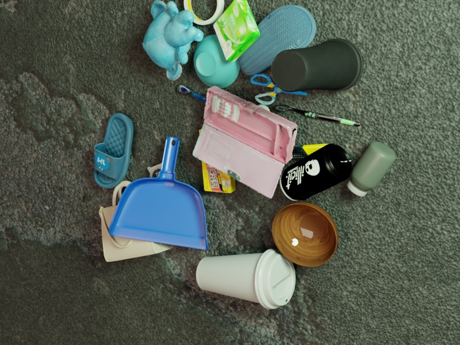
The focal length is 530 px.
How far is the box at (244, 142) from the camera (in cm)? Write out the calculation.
Opposite edges: (203, 114), (292, 157)
Actual size across the view ≈ 21.5 cm
Size in pixels = √((292 − 203)² + (157 − 114)²) = 99 px
Distance = focal length × actual size ÷ size in pixels = 530 × 21.5 ÷ 99 = 115.1 cm
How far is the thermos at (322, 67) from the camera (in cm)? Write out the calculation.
Opposite edges: (271, 65), (362, 64)
Actual size across the view ≈ 17.0 cm
Size in pixels = √((362 − 271)² + (65 − 64)²) = 91 px
Distance = focal length × actual size ÷ size in pixels = 530 × 17.0 ÷ 91 = 99.0 cm
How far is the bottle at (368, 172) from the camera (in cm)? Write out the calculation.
Opposite edges: (387, 145), (352, 193)
Actual size across the view ≈ 12.0 cm
Size in pixels = √((387 − 352)² + (193 − 145)²) = 59 px
Distance = focal length × actual size ÷ size in pixels = 530 × 12.0 ÷ 59 = 107.8 cm
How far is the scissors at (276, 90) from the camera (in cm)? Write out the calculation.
Opposite edges: (255, 74), (304, 95)
Actual size across the view ≈ 11.4 cm
Size in pixels = √((304 − 255)² + (95 − 74)²) = 53 px
Distance = focal length × actual size ÷ size in pixels = 530 × 11.4 ÷ 53 = 114.0 cm
